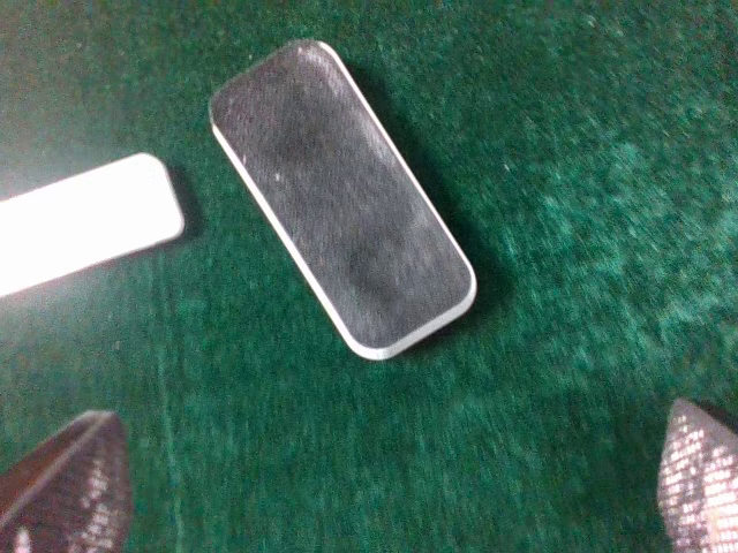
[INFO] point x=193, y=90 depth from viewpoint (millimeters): 312
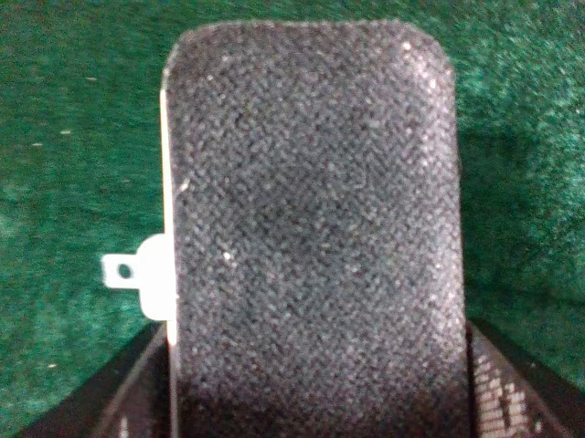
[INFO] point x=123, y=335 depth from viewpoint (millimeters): 258
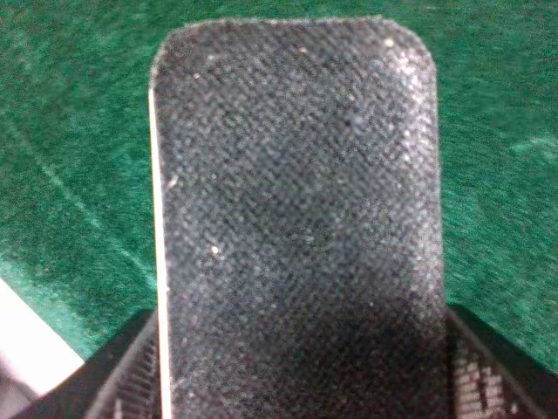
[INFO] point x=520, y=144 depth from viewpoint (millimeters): 256
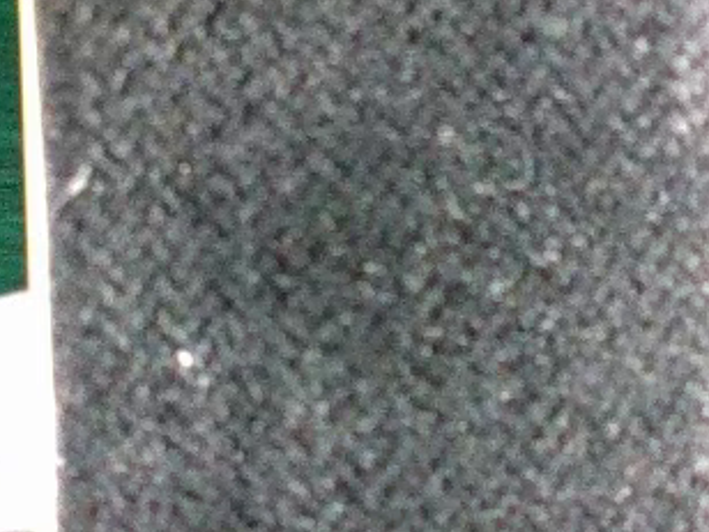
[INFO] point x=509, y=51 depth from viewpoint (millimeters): 93
